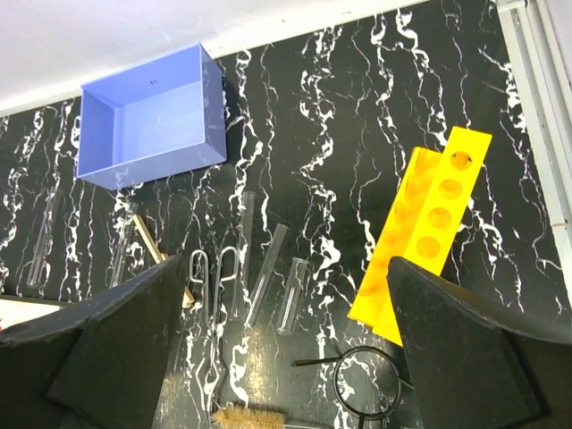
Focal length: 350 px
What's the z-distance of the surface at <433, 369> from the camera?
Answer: Around 10.2 cm
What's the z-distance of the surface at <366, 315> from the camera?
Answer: Around 41.9 cm
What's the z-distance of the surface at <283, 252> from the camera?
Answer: Around 48.4 cm
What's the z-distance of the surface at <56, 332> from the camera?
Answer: Around 7.1 cm
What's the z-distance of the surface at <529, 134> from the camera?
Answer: Around 43.1 cm
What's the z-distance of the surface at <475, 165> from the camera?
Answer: Around 35.0 cm
